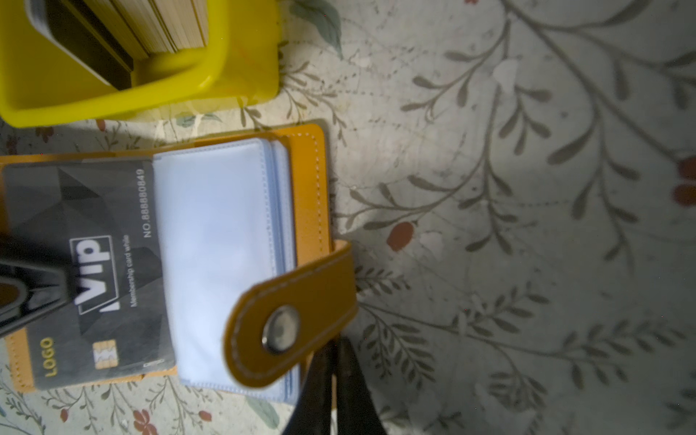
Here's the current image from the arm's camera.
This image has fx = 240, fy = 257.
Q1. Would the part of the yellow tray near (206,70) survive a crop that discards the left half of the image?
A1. No

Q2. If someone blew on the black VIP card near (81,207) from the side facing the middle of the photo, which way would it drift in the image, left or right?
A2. Left

